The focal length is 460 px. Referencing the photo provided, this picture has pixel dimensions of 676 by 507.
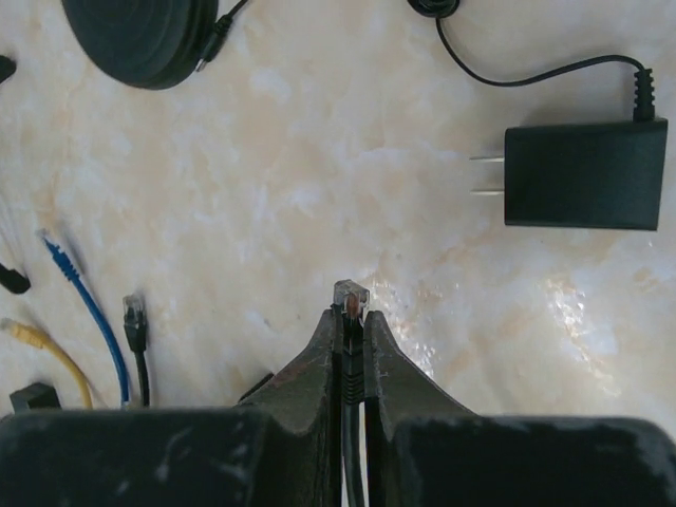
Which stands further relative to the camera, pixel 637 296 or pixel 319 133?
pixel 319 133

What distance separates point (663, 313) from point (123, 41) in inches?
11.33

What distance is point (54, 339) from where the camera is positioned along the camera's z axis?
0.428 m

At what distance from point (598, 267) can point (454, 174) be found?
0.068 meters

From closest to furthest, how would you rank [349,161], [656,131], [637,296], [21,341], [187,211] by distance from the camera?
[656,131], [637,296], [349,161], [187,211], [21,341]

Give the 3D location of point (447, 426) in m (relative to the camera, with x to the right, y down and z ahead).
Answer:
(0.008, 0.013, 0.033)

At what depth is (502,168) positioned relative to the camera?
18.1 cm

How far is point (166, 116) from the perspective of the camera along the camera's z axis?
0.273 metres

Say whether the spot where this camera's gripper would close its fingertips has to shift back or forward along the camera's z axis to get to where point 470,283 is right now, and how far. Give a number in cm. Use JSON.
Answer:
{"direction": "forward", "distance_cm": 5.2}

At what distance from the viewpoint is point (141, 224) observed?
0.314 meters

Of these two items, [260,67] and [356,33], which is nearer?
[356,33]

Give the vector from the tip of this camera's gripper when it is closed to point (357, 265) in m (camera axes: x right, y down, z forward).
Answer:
(0.004, -0.015, 0.082)

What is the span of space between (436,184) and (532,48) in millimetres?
64

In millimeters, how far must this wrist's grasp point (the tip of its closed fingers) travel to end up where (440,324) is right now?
80

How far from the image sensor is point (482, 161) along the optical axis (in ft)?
0.602

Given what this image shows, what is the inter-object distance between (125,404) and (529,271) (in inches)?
13.31

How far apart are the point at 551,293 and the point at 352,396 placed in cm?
11.8

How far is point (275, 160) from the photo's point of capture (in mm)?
240

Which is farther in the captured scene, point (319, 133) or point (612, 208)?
point (319, 133)

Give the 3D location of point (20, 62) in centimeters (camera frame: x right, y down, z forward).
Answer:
(-22.2, -13.4, 33.3)

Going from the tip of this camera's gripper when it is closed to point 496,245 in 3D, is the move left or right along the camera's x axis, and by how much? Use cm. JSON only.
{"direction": "right", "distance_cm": 6.1}

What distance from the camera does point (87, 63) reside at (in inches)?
11.70

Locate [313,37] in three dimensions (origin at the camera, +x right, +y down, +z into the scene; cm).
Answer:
(-1.1, -9.8, 20.9)

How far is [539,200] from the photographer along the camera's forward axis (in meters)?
0.156

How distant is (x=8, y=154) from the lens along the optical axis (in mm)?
378

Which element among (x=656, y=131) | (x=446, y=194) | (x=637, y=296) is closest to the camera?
(x=656, y=131)

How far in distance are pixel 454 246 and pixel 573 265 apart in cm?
4.9
